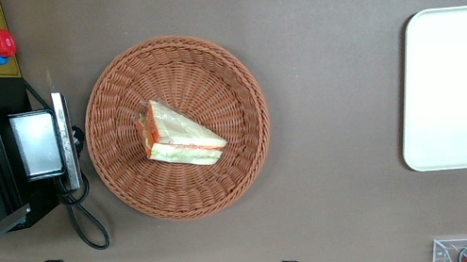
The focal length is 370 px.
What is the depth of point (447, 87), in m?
0.600
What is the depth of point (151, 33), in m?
0.603
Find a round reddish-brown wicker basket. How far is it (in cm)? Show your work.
Location: (187, 73)
Edges: (86, 127), (269, 127)
Size in the image = 269 - 86 = 183 px
True size: about 28.9 cm
Distance = focal length * true size / size in the image = 370 * 28.9 / 183 = 58.4 cm
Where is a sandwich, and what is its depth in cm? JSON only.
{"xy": [175, 139], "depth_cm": 51.4}
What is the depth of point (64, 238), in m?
0.679
